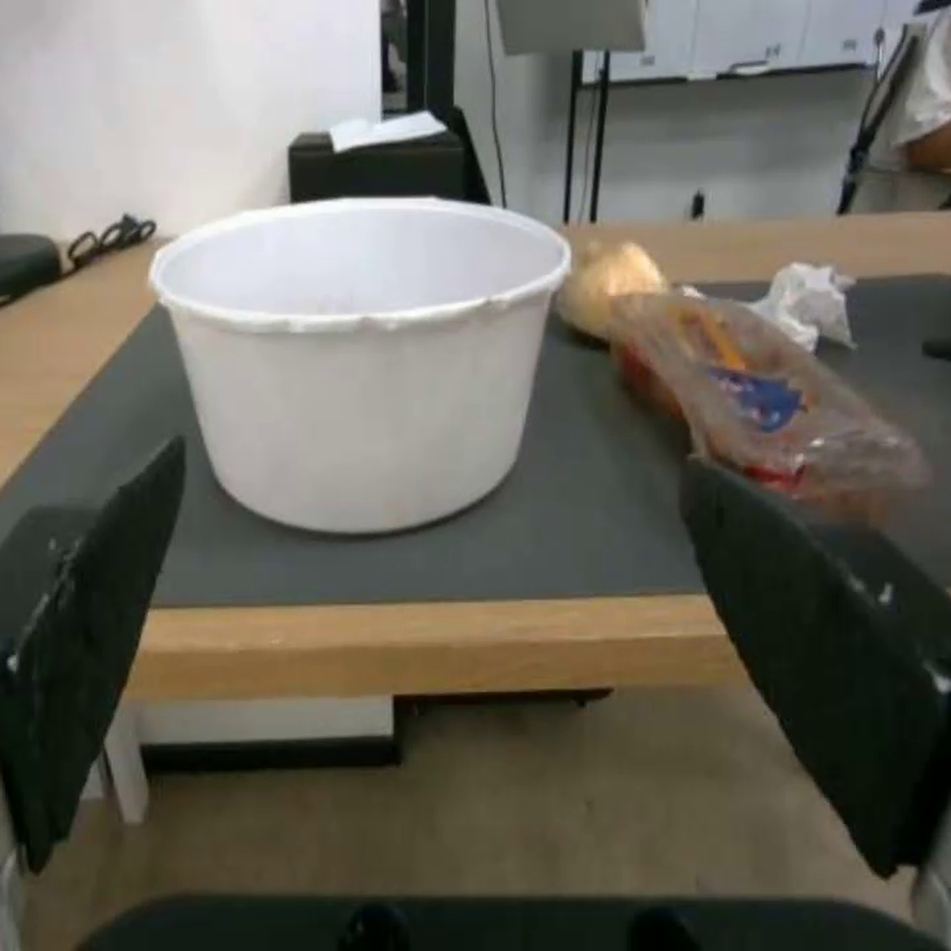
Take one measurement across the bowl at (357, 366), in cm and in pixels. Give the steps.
Real span ≈ 17.9 cm
Endpoints: (184, 366), (536, 366)
Span in the image = 536 − 184 = 352 px
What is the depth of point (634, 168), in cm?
296.9
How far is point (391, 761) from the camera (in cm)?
126.9
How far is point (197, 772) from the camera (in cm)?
127.3
